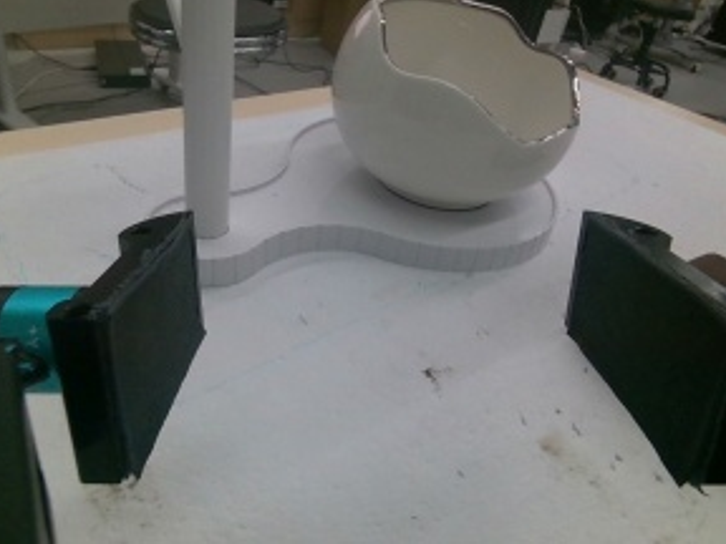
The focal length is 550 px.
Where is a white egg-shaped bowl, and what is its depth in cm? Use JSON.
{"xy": [455, 96], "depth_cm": 24.4}
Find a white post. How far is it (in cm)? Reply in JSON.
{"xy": [210, 127], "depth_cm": 22.7}
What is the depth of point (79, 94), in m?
1.919
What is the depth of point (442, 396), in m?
0.215
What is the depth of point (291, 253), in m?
0.276
